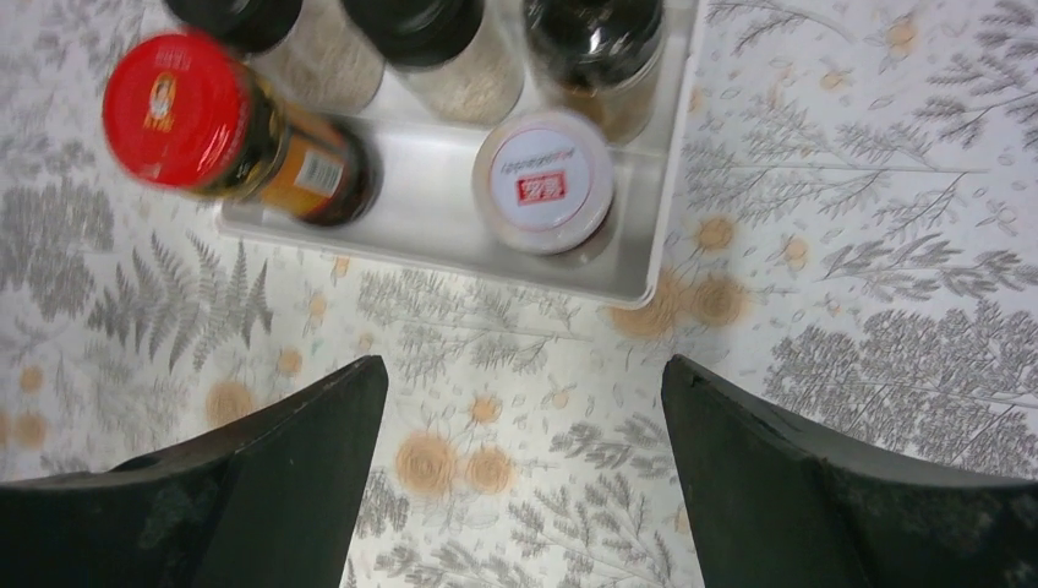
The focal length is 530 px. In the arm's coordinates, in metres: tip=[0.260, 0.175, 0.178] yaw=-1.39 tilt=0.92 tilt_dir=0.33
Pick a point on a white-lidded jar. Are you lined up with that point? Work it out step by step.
White-lidded jar: pixel (542, 170)
Spot straight below the gripper: (581, 338)
Gap right in the image ≈ -0.006 m
Gap up in the image ≈ 0.075 m
Image right, in the arm's axes = (cos(yaw), sin(yaw)) = (cos(-1.39), sin(-1.39)) = (0.180, -0.984)
Image up, in the arm's axes = (-sin(yaw), cos(yaw)) = (0.984, 0.180)
Move = gap right × image right + gap up × image up = -0.006 × (0.180, -0.984) + 0.075 × (0.984, 0.180) = (0.073, 0.019) m
New position = tip + move = (0.260, 0.175) + (0.073, 0.019) = (0.333, 0.194) m
Length of the move = √(0.073² + 0.019²) = 0.075 m
Lined up (within 0.02 m)? 0.075 ≥ 0.02, so no
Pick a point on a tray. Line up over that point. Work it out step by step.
Tray: pixel (422, 229)
Spot straight below the gripper: (581, 338)
Gap right in the image ≈ -0.100 m
Gap up in the image ≈ 0.070 m
Image right, in the arm's axes = (cos(yaw), sin(yaw)) = (cos(-1.39), sin(-1.39)) = (0.180, -0.984)
Image up, in the arm's axes = (-sin(yaw), cos(yaw)) = (0.984, 0.180)
Move = gap right × image right + gap up × image up = -0.100 × (0.180, -0.984) + 0.070 × (0.984, 0.180) = (0.051, 0.111) m
New position = tip + move = (0.260, 0.175) + (0.051, 0.111) = (0.311, 0.286) m
Length of the move = √(0.051² + 0.111²) = 0.122 m
Lined up before moving (within 0.02 m)? 0.122 ≥ 0.02, so no
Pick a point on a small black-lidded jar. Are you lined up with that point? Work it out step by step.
Small black-lidded jar: pixel (593, 37)
Spot straight below the gripper: (581, 338)
Gap right in the image ≈ 0.017 m
Gap up in the image ≈ 0.123 m
Image right, in the arm's axes = (cos(yaw), sin(yaw)) = (cos(-1.39), sin(-1.39)) = (0.180, -0.984)
Image up, in the arm's axes = (-sin(yaw), cos(yaw)) = (0.984, 0.180)
Move = gap right × image right + gap up × image up = 0.017 × (0.180, -0.984) + 0.123 × (0.984, 0.180) = (0.124, 0.005) m
New position = tip + move = (0.260, 0.175) + (0.124, 0.005) = (0.384, 0.180) m
Length of the move = √(0.124² + 0.005²) = 0.124 m
Lined up (within 0.02 m)? 0.124 ≥ 0.02, so no
